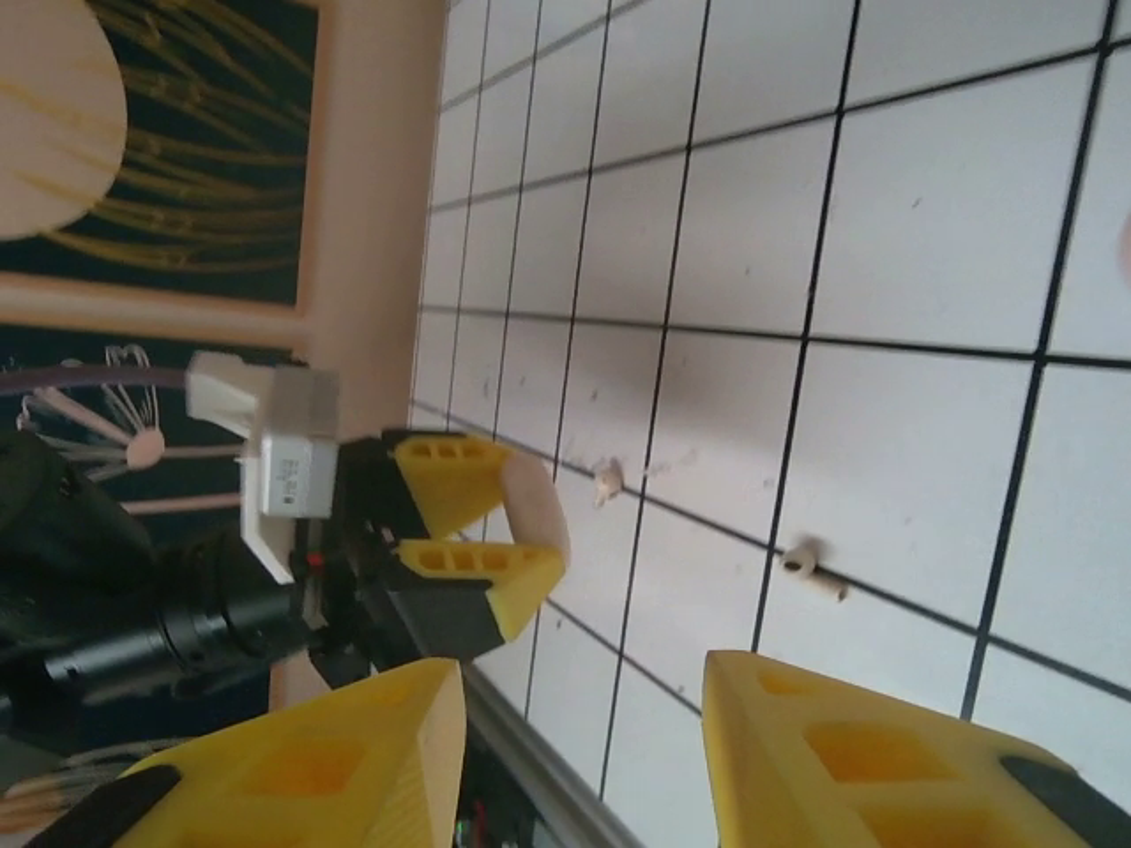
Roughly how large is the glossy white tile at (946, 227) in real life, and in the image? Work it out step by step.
True span ≈ 9.5 cm
Edges: (928, 342), (968, 89)
Apparent span = √((968 − 928)² + (342 − 89)²) = 256 px
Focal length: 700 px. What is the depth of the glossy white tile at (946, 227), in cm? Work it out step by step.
Distance = focal length × true span ÷ apparent span = 700 × 9.5 ÷ 256 = 26.0 cm
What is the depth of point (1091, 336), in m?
0.22
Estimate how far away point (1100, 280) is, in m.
0.22
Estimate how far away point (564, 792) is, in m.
0.48
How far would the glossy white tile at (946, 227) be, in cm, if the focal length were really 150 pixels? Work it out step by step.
Distance = focal length × true span ÷ apparent span = 150 × 9.5 ÷ 256 = 5.6 cm
